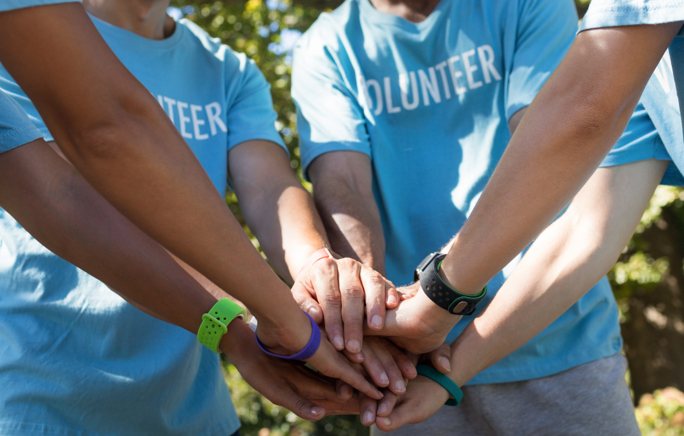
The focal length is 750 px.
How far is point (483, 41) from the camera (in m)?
0.957
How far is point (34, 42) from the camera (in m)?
0.537
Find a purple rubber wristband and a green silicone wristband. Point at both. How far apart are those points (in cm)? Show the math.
Purple rubber wristband: pixel (305, 350), depth ≈ 76.3 cm
Green silicone wristband: pixel (218, 322), depth ≈ 77.7 cm
Gap in the image plane ≈ 9.5 cm
Depth gap = 77.7 - 76.3 = 1.4 cm
Straight-line distance = √(gap in the image plane² + depth gap²) = √(9.5² + 1.4²) = 9.6 cm
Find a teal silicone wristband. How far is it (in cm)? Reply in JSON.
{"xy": [443, 384], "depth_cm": 84.8}
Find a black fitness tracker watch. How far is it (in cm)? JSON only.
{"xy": [443, 289], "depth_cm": 78.5}
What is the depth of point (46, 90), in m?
0.545
